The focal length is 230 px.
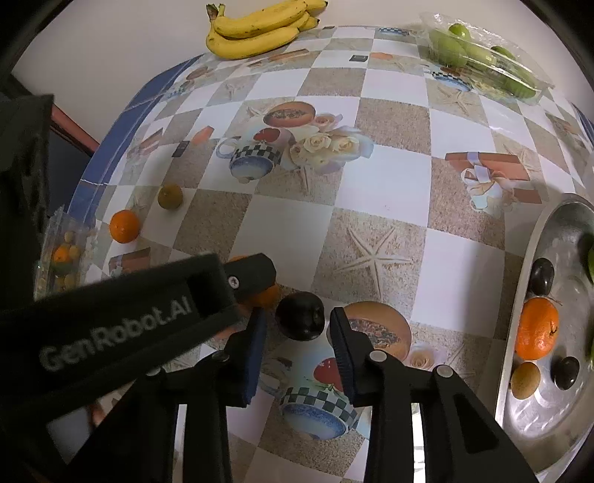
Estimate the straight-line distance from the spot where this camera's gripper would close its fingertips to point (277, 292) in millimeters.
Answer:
25

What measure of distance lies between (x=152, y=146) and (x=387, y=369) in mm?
366

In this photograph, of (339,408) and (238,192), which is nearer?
(339,408)

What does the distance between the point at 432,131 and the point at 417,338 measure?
163mm

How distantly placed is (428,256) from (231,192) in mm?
160

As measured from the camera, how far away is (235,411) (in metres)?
0.135

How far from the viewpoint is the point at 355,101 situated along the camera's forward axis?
0.572 ft

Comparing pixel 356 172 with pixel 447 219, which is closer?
pixel 447 219

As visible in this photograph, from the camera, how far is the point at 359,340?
3.50 inches

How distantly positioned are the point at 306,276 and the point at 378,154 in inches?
4.27

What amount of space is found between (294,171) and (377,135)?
0.076 metres

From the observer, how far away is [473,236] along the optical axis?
0.122 meters

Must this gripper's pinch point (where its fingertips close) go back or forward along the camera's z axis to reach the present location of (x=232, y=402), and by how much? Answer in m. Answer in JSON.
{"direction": "back", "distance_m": 0.065}

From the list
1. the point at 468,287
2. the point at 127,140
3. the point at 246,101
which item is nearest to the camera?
the point at 468,287

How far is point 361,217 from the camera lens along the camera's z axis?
0.148 m

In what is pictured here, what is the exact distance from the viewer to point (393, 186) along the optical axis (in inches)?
5.76

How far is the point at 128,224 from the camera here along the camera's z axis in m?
0.193

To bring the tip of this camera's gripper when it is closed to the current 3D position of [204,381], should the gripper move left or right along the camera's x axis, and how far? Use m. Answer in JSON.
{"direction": "left", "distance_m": 0.031}

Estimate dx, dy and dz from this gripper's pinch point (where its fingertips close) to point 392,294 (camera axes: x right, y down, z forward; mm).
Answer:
(59, -13, 1)

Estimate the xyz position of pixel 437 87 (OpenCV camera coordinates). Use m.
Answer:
(0.149, -0.176, 0.155)

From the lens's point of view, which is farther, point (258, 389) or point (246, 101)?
point (246, 101)

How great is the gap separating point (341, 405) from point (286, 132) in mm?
220

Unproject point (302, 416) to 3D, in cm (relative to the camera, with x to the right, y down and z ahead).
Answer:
(0.4, 10.6, 12.3)

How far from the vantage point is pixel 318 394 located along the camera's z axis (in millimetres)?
125

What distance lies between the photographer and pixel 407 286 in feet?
0.423

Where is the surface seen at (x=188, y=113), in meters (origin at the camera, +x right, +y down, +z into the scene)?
(-0.152, -0.202, 0.250)

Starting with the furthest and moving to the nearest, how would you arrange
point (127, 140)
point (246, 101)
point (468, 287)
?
point (127, 140), point (246, 101), point (468, 287)
